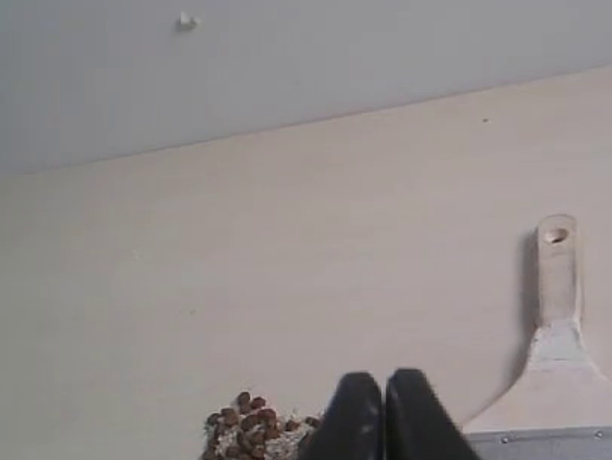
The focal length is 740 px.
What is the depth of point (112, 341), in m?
0.53
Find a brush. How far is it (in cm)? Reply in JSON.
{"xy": [579, 448], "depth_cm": 33.1}
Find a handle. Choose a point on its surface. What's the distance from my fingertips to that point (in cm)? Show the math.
Where the fingertips would meet: at (380, 428), depth ~ 12.0 cm
Handle: at (559, 290), depth ~ 42.2 cm
Forward = object depth - fingertip depth = 42.2 - 12.0 = 30.2 cm
Right of the fingertips ~ 10.6 cm
Down from the fingertips ~ 0.6 cm
Distance = sqrt(forward**2 + right**2 + down**2) = sqrt(30.2**2 + 10.6**2 + 0.6**2) = 32.0 cm
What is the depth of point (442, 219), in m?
0.52
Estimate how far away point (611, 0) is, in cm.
59.8
